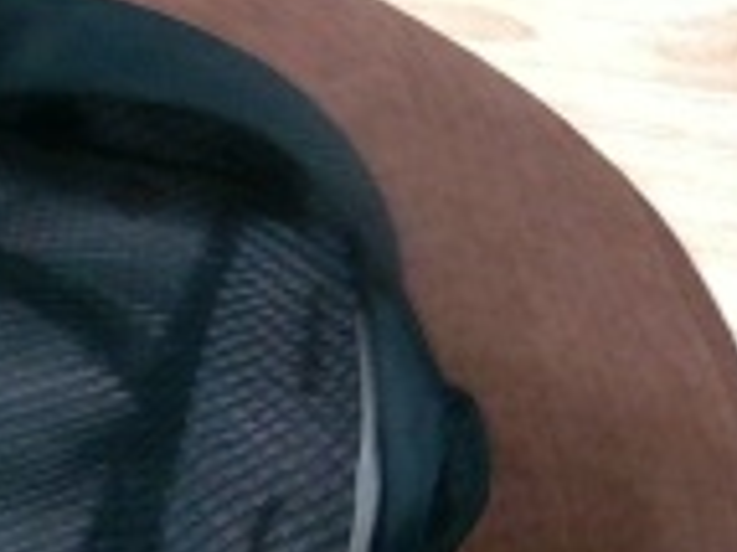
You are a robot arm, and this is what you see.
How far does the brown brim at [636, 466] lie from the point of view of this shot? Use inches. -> roughly 7.3 in
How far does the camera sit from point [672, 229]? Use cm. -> roughly 23.6 cm
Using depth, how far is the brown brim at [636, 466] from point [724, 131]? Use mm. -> roughly 98 mm
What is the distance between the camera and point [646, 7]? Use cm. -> roughly 27.3 cm
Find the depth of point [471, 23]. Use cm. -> roughly 26.8 cm
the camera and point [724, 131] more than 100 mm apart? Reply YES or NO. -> YES
